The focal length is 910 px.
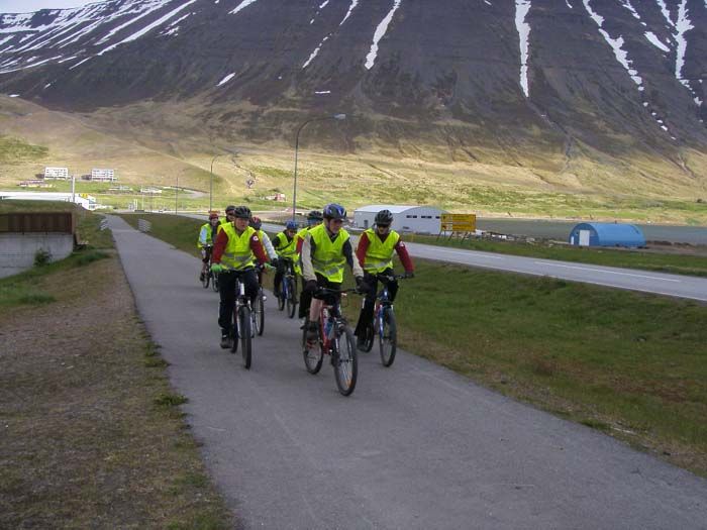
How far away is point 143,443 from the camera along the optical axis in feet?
23.6

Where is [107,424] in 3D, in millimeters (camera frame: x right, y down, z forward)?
(-2131, 1383, 7871)

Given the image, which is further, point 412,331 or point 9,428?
point 412,331

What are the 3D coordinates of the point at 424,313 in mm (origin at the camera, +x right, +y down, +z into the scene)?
(1520, 1035, 19391)

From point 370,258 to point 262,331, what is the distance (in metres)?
3.09

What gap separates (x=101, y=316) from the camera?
17000 mm

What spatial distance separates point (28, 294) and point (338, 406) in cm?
1931

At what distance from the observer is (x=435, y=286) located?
25078 millimetres

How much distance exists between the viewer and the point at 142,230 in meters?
66.1

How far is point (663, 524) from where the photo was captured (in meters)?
5.58

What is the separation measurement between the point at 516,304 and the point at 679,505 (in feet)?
48.4

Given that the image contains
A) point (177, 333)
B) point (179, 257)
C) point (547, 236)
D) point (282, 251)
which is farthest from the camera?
point (547, 236)

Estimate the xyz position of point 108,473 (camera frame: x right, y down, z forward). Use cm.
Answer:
(-171, 146, 636)

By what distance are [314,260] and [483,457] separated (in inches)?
156

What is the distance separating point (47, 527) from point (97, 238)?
48930 millimetres

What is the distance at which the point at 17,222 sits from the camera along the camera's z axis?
43.7 metres

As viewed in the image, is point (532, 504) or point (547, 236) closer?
point (532, 504)

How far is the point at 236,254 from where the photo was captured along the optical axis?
1147 centimetres

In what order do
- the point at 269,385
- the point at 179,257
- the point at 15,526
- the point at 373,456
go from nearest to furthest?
the point at 15,526 → the point at 373,456 → the point at 269,385 → the point at 179,257

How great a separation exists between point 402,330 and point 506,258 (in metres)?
17.9

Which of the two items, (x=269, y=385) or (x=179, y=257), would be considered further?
(x=179, y=257)

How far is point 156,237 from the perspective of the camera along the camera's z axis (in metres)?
56.5

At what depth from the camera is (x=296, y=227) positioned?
684 inches
